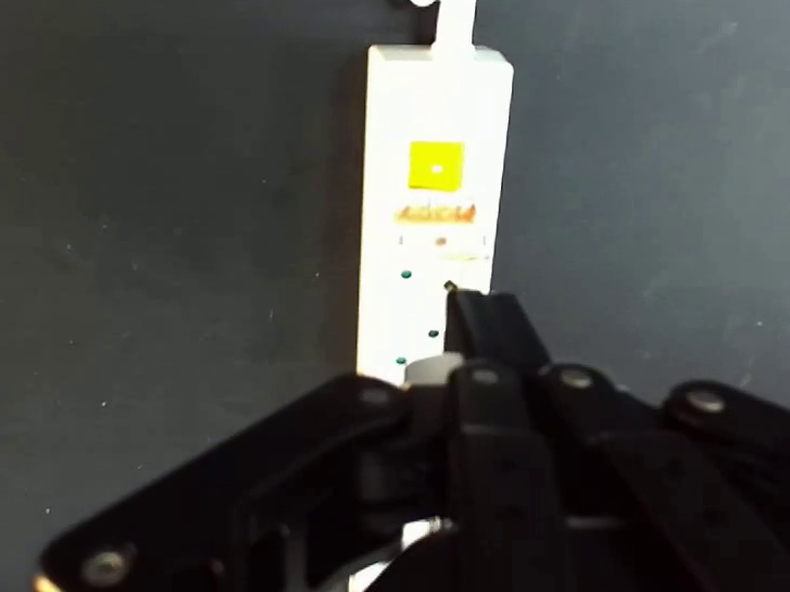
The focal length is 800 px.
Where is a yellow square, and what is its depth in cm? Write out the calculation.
Location: (436, 166)
Edge pixels: (409, 165), (462, 167)
Apparent size = √((462 − 409)² + (167 − 165)²) = 53 px
Actual size ≈ 2.0 cm
Depth = focal length × actual size / apparent size = 800 × 2.0 / 53 = 30.2 cm
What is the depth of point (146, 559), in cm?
8.6
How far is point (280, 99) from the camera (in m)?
0.323
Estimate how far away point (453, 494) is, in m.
0.095
